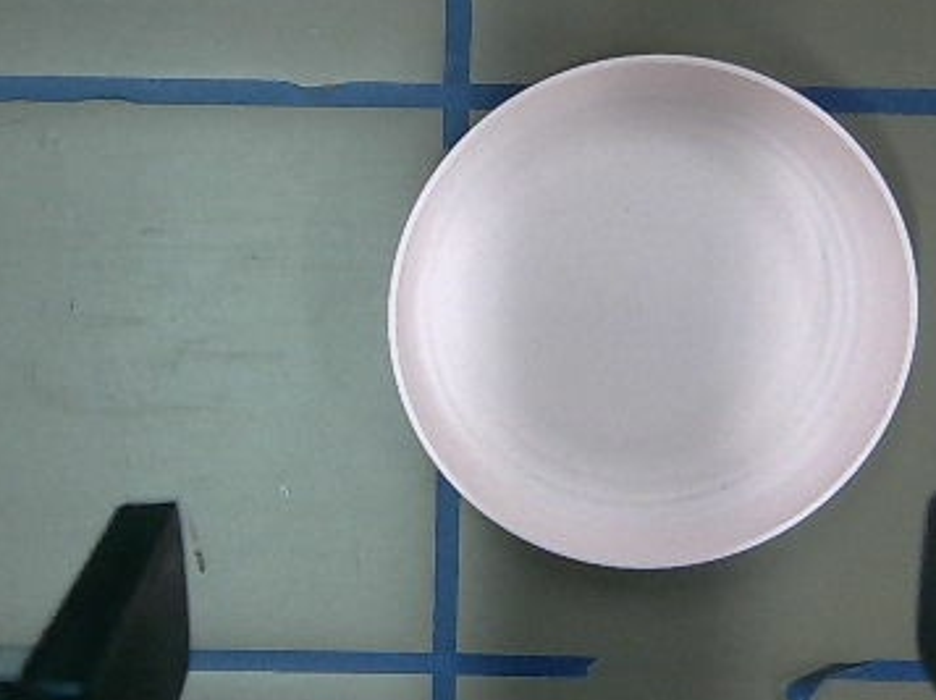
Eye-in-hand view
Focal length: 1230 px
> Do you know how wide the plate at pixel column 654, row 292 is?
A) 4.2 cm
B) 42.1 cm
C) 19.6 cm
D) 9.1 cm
C
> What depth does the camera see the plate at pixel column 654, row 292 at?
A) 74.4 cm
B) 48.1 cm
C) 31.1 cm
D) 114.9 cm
B
